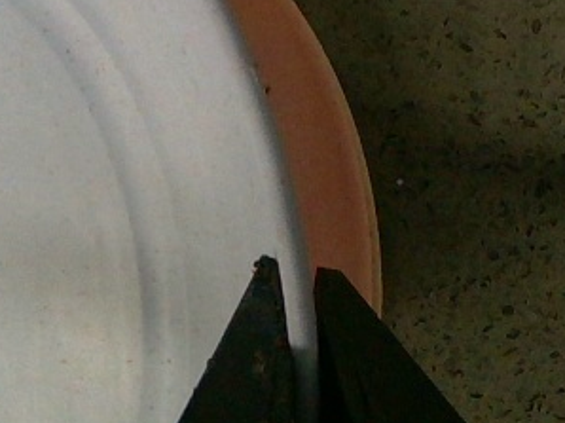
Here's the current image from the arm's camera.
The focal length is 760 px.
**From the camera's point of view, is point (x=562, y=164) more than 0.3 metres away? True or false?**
False

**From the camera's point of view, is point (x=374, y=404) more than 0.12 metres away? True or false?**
False

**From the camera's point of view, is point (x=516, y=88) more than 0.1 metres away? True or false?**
True

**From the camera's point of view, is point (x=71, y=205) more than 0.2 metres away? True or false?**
False

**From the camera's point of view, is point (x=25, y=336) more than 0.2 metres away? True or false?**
False

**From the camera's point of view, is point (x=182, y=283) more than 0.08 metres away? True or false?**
True

